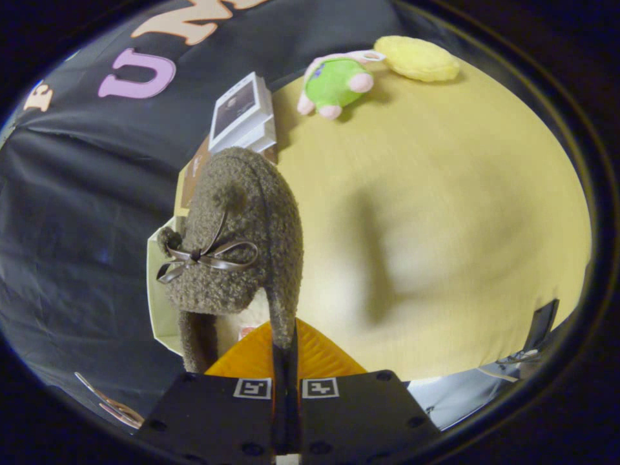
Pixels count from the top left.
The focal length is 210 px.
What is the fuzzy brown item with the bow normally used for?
Keeping the head warm
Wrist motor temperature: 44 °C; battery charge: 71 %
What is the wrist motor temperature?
The wrist motor temperature is 44 °C.
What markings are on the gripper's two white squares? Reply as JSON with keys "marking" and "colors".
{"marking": "square fiducial-style tags", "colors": ["black", "white"]}
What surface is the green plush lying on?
It is lying on a light yellowish, wood-like tabletop.
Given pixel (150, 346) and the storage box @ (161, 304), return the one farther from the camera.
Pixel (150, 346).
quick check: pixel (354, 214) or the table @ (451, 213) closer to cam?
The table @ (451, 213).
